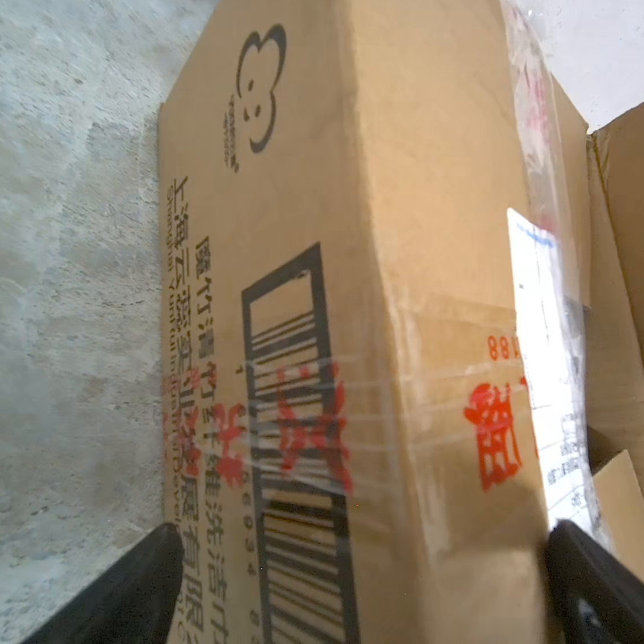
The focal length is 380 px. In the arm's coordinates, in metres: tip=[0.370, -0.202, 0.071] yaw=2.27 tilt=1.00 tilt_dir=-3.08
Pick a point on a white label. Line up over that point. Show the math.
White label: pixel (540, 372)
Spot straight below the gripper: (357, 545)
Error right in the picture ≈ 0.036 m
Error up in the picture ≈ 0.039 m
Picture right, in the arm's axes = (cos(yaw), sin(yaw)) = (cos(2.27), sin(2.27)) = (-0.644, 0.765)
Picture up, in the arm's axes = (-sin(yaw), cos(yaw)) = (-0.765, -0.644)
Move = error right * picture right + error up * picture up = 0.036 * (-0.644, 0.765) + 0.039 * (-0.765, -0.644) = (-0.053, 0.002) m
Goal = tip + move = (0.370, -0.202) + (-0.053, 0.002) = (0.317, -0.200) m
Distance to move = sqrt((-0.053)^2 + 0.002^2) = 0.053 m
Lined up to begin with (within 0.02 m)? 0.053 >= 0.02, so no
